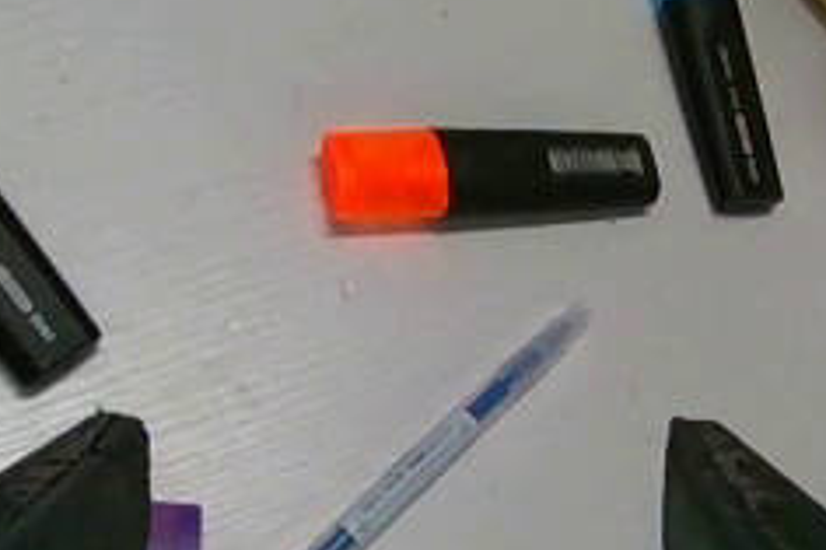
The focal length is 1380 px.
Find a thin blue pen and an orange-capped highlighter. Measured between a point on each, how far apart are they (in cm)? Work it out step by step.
Thin blue pen: pixel (418, 471), depth: about 36.9 cm
Orange-capped highlighter: pixel (386, 176), depth: about 38.5 cm
Gap across the image: about 8.1 cm
Depth gap = 38.5 - 36.9 = 1.6 cm
Distance = sqrt(gap across the image^2 + depth gap^2) = sqrt(8.1^2 + 1.6^2) = 8.3 cm
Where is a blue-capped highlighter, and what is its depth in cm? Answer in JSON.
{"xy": [712, 68], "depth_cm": 44.4}
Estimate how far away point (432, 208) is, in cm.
39.0
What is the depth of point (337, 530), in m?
0.356
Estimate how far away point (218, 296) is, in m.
0.372
